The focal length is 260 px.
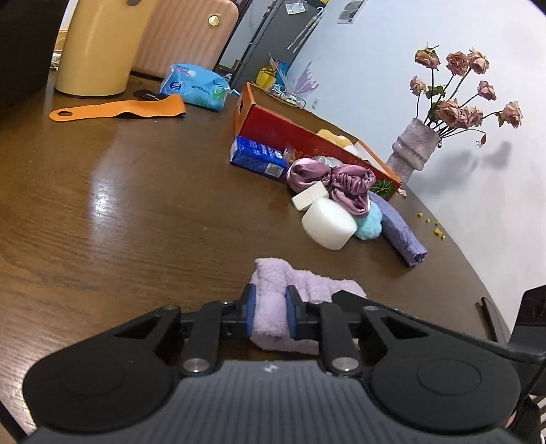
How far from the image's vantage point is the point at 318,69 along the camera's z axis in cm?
201.5

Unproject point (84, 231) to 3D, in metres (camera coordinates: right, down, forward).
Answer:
(-0.135, 0.002, 0.148)

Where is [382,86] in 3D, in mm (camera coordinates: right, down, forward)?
(655, -839, 1240)

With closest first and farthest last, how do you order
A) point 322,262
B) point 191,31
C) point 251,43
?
point 322,262, point 191,31, point 251,43

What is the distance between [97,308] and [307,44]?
320.4 centimetres

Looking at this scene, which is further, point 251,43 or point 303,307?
point 251,43

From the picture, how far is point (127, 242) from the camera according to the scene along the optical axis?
0.536 ft

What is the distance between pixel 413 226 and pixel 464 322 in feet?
0.90

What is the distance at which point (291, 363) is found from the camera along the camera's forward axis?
0.06 meters

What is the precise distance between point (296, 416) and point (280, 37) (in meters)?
3.29

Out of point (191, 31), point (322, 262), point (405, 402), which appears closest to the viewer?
point (405, 402)

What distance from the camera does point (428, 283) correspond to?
36.2 cm

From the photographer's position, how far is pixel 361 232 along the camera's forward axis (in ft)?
1.08

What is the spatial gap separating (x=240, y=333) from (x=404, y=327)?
0.210 ft

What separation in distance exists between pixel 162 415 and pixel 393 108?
1.47 meters

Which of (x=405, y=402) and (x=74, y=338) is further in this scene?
(x=74, y=338)

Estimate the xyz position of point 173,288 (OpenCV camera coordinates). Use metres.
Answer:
(-0.066, 0.040, 0.158)

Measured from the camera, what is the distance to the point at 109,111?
10.89 inches

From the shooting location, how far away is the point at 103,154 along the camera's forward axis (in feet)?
0.70

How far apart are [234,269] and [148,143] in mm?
192

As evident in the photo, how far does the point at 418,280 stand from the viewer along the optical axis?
0.35 meters

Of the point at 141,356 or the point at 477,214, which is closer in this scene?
the point at 141,356

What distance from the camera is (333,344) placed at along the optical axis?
2.75 inches
